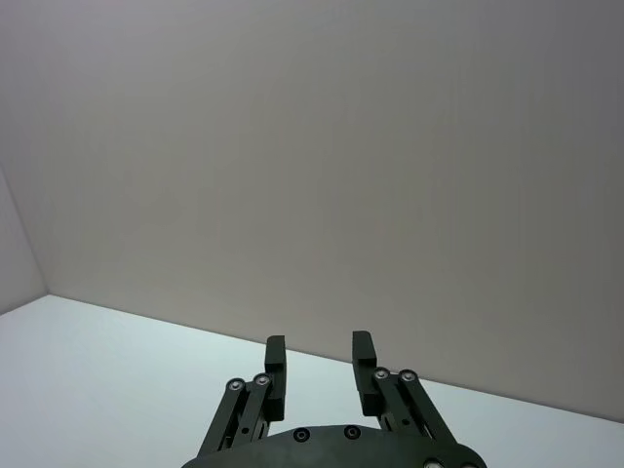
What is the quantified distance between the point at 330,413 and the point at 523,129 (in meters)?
0.355

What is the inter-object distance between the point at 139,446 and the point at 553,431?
1.404 feet

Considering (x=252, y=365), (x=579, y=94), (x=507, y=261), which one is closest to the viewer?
(x=579, y=94)

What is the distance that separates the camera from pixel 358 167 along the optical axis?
15.75 inches

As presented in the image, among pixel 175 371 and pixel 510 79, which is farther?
pixel 175 371

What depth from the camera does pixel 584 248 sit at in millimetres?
326

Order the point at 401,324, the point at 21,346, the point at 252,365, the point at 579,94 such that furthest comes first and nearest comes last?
the point at 21,346 → the point at 252,365 → the point at 401,324 → the point at 579,94

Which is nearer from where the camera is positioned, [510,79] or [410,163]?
[510,79]

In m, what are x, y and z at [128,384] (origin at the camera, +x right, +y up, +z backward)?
(-0.246, -0.203, -0.513)

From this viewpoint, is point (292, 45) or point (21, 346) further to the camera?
point (21, 346)

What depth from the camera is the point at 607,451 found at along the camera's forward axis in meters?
0.344

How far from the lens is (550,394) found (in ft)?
1.242

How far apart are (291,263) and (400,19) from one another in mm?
288

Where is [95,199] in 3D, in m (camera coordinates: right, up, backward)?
(-0.340, 0.055, -0.601)

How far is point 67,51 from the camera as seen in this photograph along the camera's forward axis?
20.20 inches

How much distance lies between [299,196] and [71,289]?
549 millimetres

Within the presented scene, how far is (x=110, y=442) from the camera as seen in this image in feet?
1.402

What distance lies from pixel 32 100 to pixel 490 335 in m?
0.706

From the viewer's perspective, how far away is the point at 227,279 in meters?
0.538

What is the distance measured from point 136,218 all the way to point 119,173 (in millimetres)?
71

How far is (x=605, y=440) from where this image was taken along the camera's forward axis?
35.3cm

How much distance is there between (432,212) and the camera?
1.242 feet

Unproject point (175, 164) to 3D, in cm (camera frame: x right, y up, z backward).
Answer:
(-17.8, 9.3, -50.6)
